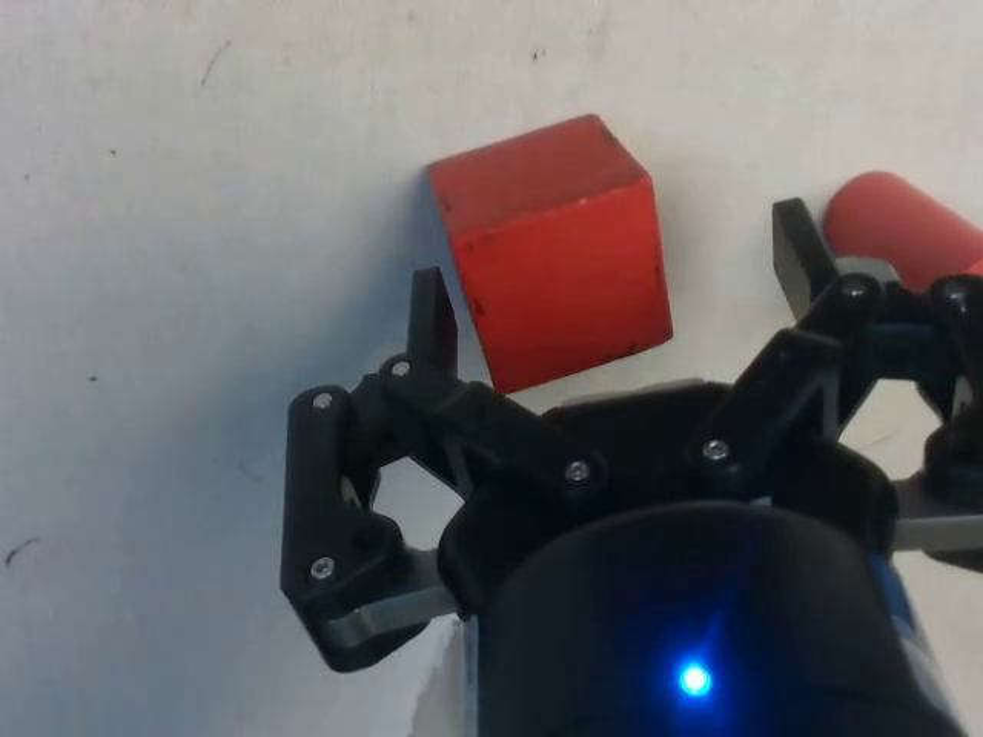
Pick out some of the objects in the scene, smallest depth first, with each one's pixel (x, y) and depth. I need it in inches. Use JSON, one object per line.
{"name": "red cube", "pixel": [553, 231], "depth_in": 8.7}
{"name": "red cylinder", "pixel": [877, 215], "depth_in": 10.6}

